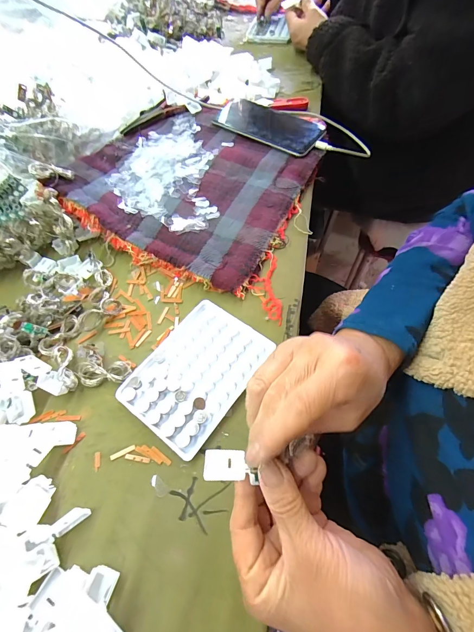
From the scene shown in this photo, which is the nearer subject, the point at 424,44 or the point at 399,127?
the point at 424,44

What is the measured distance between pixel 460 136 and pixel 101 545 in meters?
0.785

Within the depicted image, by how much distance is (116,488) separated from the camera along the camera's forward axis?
25.8cm

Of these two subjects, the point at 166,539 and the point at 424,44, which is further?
the point at 424,44

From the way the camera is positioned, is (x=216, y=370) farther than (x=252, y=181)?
No

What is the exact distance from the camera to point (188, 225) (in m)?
0.381

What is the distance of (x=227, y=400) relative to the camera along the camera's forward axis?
287 mm

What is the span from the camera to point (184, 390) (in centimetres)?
29.1

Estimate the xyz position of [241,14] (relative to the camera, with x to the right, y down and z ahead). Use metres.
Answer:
(0.011, -0.742, 0.780)

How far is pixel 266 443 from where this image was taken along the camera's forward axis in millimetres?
180

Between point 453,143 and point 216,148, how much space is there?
0.458 metres

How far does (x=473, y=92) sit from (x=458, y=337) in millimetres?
509

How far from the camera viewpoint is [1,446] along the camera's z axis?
268 millimetres

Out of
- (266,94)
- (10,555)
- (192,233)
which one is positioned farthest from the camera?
(266,94)

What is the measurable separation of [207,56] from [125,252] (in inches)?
18.33

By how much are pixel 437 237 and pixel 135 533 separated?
36.7cm

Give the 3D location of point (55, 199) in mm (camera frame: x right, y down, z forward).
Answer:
(-209, -134, 364)

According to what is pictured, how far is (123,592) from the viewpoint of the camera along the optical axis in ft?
0.728

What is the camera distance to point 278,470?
201 mm

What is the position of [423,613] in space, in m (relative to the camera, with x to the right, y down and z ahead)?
(0.108, 0.172, 0.184)

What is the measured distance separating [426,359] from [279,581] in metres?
0.182

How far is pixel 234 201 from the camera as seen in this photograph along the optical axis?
1.323 feet

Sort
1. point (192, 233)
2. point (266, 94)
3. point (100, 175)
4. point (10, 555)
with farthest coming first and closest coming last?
point (266, 94), point (100, 175), point (192, 233), point (10, 555)
